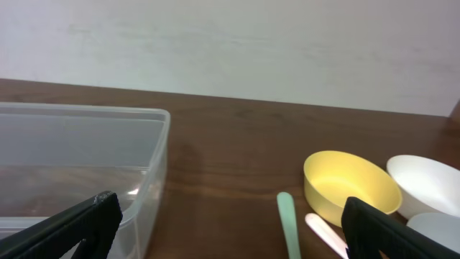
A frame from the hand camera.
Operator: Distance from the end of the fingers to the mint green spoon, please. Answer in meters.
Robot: 0.245
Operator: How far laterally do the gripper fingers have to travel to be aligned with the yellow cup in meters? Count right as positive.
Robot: 0.175
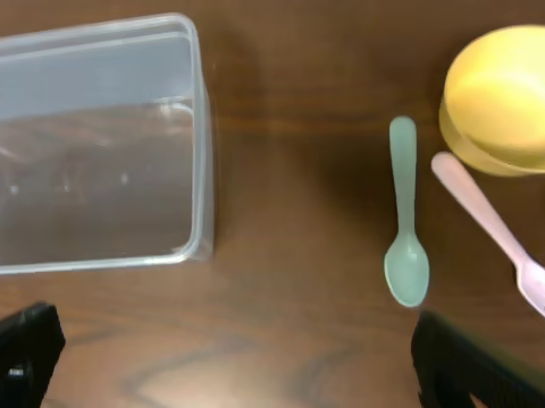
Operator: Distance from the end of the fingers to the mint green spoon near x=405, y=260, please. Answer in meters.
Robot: 0.237
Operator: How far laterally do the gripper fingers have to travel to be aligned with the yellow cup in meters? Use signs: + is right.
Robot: 0.240
